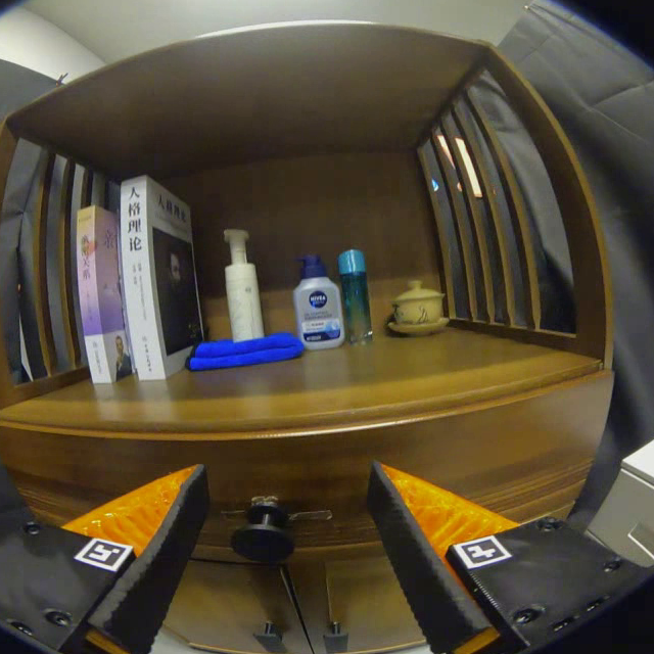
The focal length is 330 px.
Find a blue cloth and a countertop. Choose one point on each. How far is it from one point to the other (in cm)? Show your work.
Blue cloth: at (243, 353), depth ≈ 38.0 cm
Countertop: at (346, 377), depth ≈ 27.8 cm
Offset in the image plane ≈ 10.4 cm
Depth offset = 38.0 - 27.8 = 10.2 cm
Straight-line distance = sqrt(offset in the image plane^2 + depth offset^2) = sqrt(10.4^2 + 10.2^2) = 14.6 cm
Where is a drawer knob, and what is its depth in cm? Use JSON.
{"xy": [263, 535], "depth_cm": 15.8}
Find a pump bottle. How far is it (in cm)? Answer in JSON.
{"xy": [242, 289], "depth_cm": 43.3}
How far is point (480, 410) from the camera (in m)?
0.17
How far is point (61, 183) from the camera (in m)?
0.33
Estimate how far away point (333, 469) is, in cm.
18.5
